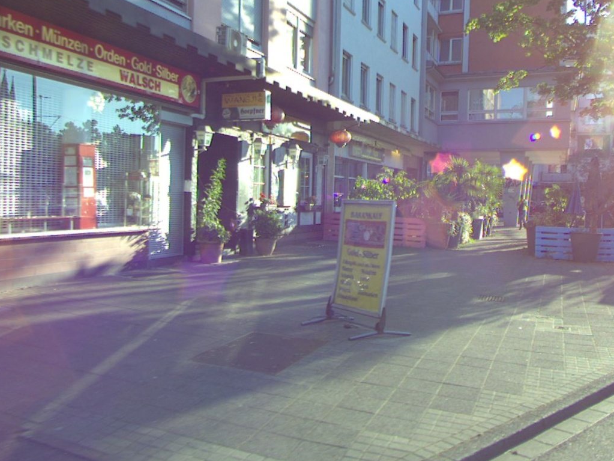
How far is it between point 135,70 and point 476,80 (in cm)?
2717

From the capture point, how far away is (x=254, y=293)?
8486 mm

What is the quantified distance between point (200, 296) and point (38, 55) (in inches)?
150

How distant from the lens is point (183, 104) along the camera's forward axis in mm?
10982

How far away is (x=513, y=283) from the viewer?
10660mm

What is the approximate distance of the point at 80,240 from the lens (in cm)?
894

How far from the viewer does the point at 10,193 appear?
8.20 meters

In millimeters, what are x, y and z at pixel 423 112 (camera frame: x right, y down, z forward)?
(5802, -5705, 29875)

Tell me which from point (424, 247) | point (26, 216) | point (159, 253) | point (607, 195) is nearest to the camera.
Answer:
point (26, 216)

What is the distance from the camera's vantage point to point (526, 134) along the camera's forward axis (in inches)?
1275

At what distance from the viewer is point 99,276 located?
358 inches

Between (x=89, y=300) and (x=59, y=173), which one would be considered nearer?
(x=89, y=300)

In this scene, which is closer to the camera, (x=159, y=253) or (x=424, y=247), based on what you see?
(x=159, y=253)

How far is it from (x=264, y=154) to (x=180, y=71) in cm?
443

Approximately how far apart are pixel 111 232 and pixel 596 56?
17.8 m

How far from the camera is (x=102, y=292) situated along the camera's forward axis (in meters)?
7.93

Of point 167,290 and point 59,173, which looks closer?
point 167,290

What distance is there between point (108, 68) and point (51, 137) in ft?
4.45

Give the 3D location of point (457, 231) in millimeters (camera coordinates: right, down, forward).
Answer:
(4188, 16, 16987)

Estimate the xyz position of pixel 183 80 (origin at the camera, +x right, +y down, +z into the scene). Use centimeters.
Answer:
(-228, -266, 1084)

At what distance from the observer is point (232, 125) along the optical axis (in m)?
12.9

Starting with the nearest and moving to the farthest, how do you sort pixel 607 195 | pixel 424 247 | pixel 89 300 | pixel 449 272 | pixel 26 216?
pixel 89 300, pixel 26 216, pixel 449 272, pixel 607 195, pixel 424 247

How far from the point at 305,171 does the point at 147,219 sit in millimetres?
7159
